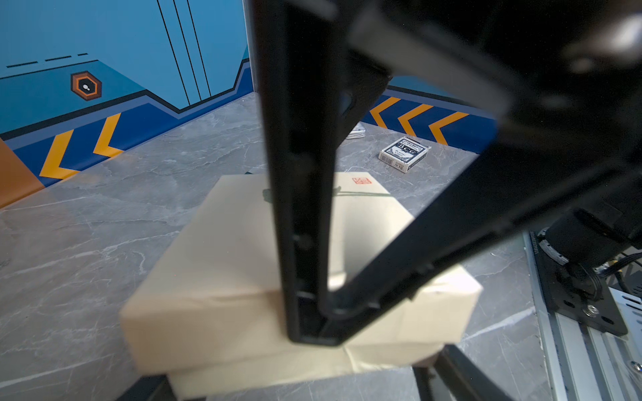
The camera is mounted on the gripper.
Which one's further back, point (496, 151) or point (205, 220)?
Point (205, 220)
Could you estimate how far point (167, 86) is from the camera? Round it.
53 cm
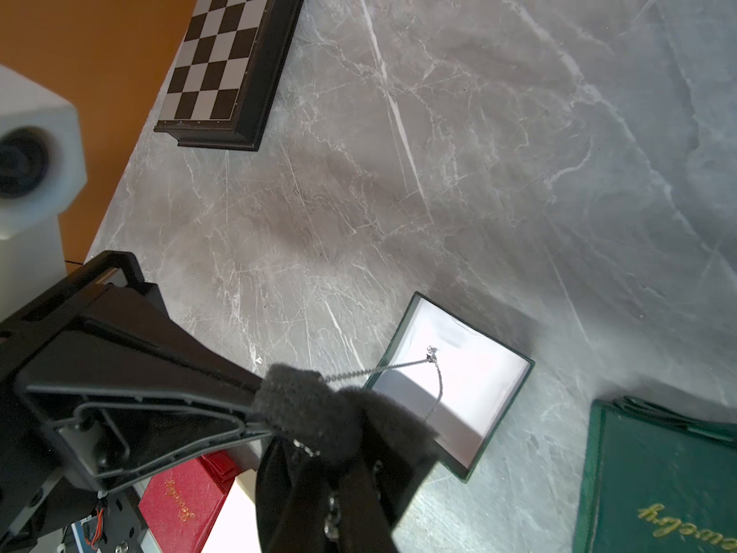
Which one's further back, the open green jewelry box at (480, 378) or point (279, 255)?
Point (279, 255)
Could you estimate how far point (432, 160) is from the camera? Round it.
27 cm
